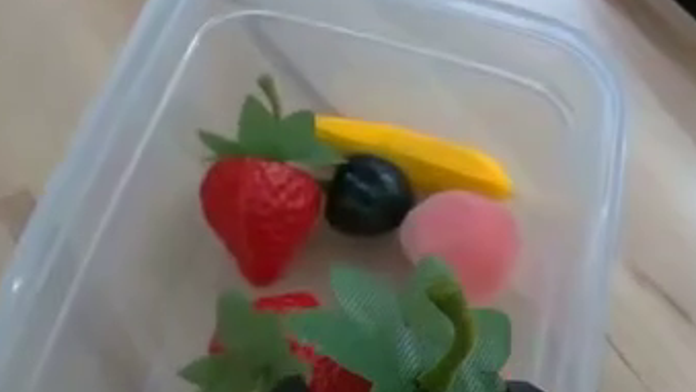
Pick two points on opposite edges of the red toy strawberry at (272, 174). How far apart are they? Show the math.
True size: about 3.7 cm
Endpoints: (212, 229), (314, 137)
Size in the image = sqrt((314 - 212)^2 + (229 - 137)^2) = 137 px
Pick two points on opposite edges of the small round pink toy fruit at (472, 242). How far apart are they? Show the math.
True size: about 3.0 cm
Endpoints: (419, 206), (512, 269)
Size in the image = sqrt((512 - 419)^2 + (269 - 206)^2) = 112 px
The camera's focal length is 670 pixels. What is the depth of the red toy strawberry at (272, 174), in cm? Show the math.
Depth = focal length * true size / size in the image = 670 * 3.7 / 137 = 18.1 cm
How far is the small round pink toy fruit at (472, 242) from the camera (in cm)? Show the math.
Depth = focal length * true size / size in the image = 670 * 3.0 / 112 = 17.9 cm
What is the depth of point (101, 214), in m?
0.152
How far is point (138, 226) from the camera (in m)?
0.200
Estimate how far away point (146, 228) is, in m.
0.200
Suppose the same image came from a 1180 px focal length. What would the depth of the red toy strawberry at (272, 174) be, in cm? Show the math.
Depth = focal length * true size / size in the image = 1180 * 3.7 / 137 = 31.9 cm
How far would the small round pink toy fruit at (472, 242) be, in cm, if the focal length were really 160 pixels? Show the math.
Depth = focal length * true size / size in the image = 160 * 3.0 / 112 = 4.3 cm
